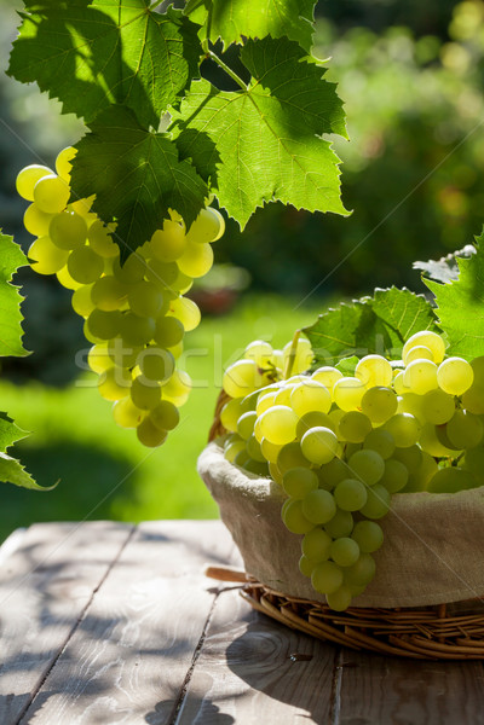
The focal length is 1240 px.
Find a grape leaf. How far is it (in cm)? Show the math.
Location: (268, 132)
Edges: (241, 52), (297, 207)
Size in pixels = √((297 − 241)² + (207 − 52)²) = 165 px
True size ≈ 8.7 cm
Distance = focal length × true size ÷ size in pixels = 1240 × 8.7 ÷ 165 = 65.4 cm
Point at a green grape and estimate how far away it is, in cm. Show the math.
Location: (451, 480)
Edges: (427, 483), (474, 479)
Size in pixels = √((474 − 427)² + (483 − 479)²) = 47 px
True size ≈ 2.5 cm
Distance = focal length × true size ÷ size in pixels = 1240 × 2.5 ÷ 47 = 66.0 cm
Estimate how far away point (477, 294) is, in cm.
67.7
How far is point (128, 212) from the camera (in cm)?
62.4
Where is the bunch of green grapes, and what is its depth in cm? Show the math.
Location: (124, 295)
Edges: (58, 155), (177, 423)
Size in pixels = √((177 − 58)² + (423 − 155)²) = 293 px
True size ≈ 16.2 cm
Distance = focal length × true size ÷ size in pixels = 1240 × 16.2 ÷ 293 = 68.6 cm
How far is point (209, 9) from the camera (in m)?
0.642
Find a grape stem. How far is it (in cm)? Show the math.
Location: (292, 355)
Edges: (284, 380), (298, 330)
Size in pixels = √((298 − 284)² + (380 − 330)²) = 52 px
True size ≈ 3.2 cm
Distance = focal length × true size ÷ size in pixels = 1240 × 3.2 ÷ 52 = 76.3 cm
